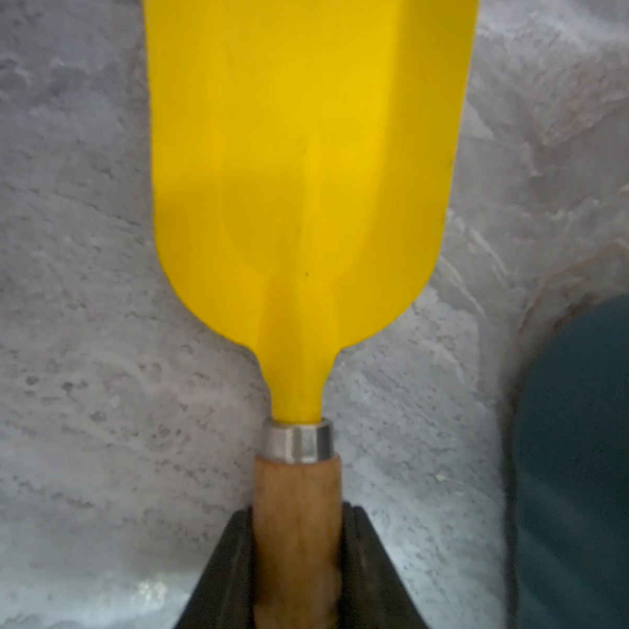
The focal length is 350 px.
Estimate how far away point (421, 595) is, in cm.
10.5
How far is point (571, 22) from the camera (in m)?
0.103
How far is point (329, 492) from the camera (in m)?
0.077
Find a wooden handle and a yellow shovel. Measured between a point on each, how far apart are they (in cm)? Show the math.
Wooden handle: at (296, 494), depth: about 7.5 cm
Yellow shovel: at (307, 97), depth: about 8.1 cm
Difference in the image plane: about 8.3 cm
Depth difference = 8.1 - 7.5 = 0.6 cm
Distance = sqrt(difference in the image plane^2 + depth difference^2) = sqrt(8.3^2 + 0.6^2) = 8.3 cm
